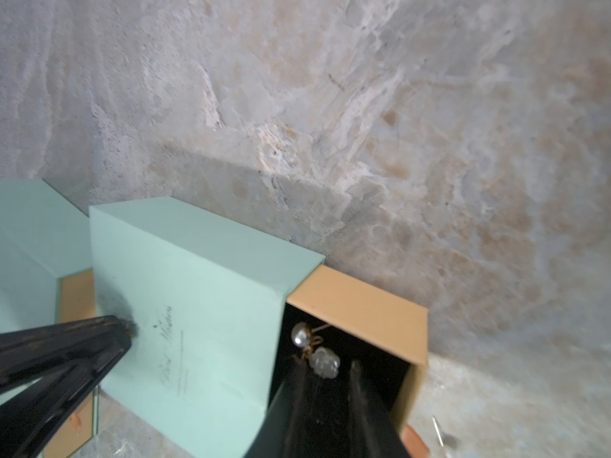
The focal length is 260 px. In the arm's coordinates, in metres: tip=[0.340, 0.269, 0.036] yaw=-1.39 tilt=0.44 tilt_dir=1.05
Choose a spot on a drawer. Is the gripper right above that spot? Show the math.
Drawer: pixel (361, 305)
Spot straight below the gripper: (332, 375)
Error right in the picture ≈ 0.010 m
Error up in the picture ≈ 0.028 m
Picture right, in the arm's axes = (cos(yaw), sin(yaw)) = (cos(-1.39), sin(-1.39)) = (0.180, -0.984)
Picture up, in the arm's axes = (-sin(yaw), cos(yaw)) = (0.984, 0.180)
Move = error right × picture right + error up × picture up = 0.010 × (0.180, -0.984) + 0.028 × (0.984, 0.180) = (0.029, -0.005) m
Target = tip + move = (0.340, 0.269) + (0.029, -0.005) = (0.369, 0.264) m
Distance to move = √(0.029² + (-0.005)²) = 0.029 m
Lined up (within 0.02 m)? 0.029 ≥ 0.02, so no
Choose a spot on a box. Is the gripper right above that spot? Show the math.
Box: pixel (186, 293)
Spot straight below the gripper: (332, 375)
Error right in the picture ≈ -0.052 m
Error up in the picture ≈ 0.029 m
Picture right, in the arm's axes = (cos(yaw), sin(yaw)) = (cos(-1.39), sin(-1.39)) = (0.180, -0.984)
Picture up, in the arm's axes = (-sin(yaw), cos(yaw)) = (0.984, 0.180)
Move = error right × picture right + error up × picture up = -0.052 × (0.180, -0.984) + 0.029 × (0.984, 0.180) = (0.019, 0.056) m
Target = tip + move = (0.340, 0.269) + (0.019, 0.056) = (0.359, 0.325) m
Distance to move = √(0.019² + 0.056²) = 0.059 m
Lined up (within 0.02 m)? 0.059 ≥ 0.02, so no
